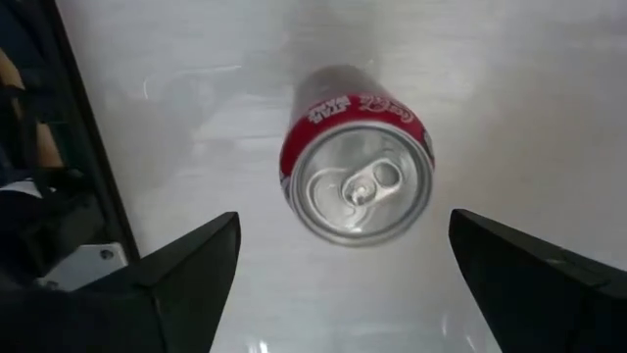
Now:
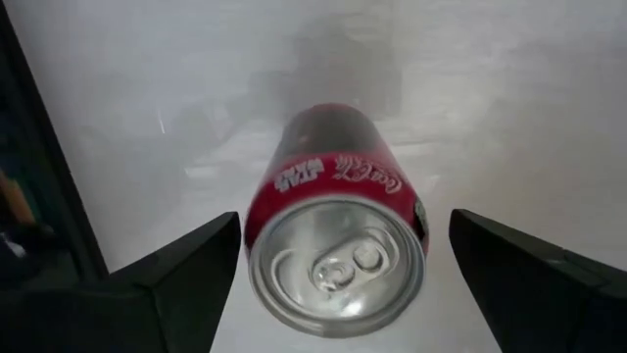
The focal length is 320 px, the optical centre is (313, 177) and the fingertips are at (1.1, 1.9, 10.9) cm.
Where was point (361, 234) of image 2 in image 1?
[379, 157]
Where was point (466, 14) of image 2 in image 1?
out of view
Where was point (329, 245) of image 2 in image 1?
[354, 165]
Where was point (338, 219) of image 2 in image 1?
[362, 143]
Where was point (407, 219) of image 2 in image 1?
[419, 141]
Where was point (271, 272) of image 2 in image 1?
[306, 192]
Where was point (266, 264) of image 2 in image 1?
[303, 185]
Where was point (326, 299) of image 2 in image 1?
[351, 214]
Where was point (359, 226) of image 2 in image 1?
[378, 150]
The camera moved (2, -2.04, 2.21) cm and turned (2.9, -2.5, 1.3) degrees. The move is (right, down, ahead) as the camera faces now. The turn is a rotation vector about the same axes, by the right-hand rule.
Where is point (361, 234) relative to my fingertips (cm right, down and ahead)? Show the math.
In image 1: (379, 157)
Lens distortion: small
Corrected for the turn = (379, 157) rotated by (-2.9, 2.5, -1.3) degrees = (393, 171)
Shift in y = 171 - 234 = -63 px
Pixels from centre = 171 - 177 = -6 px
Depth = (focal length * move down - pixels from centre * move ahead) / shift = (320 * (-2.04) - (-6) * 2.21) / (-63) = (-652.8 - (-13.26)) / (-63) = -639.54 / (-63) = 10.2 cm
Right of the camera = (x - centre x) * depth / focal length = (361 - 313) * 10.2 / 320 = 1.5 cm
Down from the camera = (y - centre y) * depth / focal length = (234 - 177) * 10.2 / 320 = 1.8 cm
From the fingertips = (right, down, depth) - fingertips = (1.5, 1.8, 10.2) - (1.1, 1.9, 10.9) = (0.4, -0.1, -0.7) cm
Between the fingers? yes
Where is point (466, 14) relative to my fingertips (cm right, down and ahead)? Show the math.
In image 1: out of view, so can't triangulate
Estimated depth: about 18.6 cm
Right of the camera: about 9.0 cm
Down from the camera: about -9.6 cm
From the fingertips = (right, down, depth) - fingertips = (9.0, -9.6, 18.6) - (1.1, 1.9, 10.9) = (7.9, -11.5, 7.7) cm
Between the fingers? no
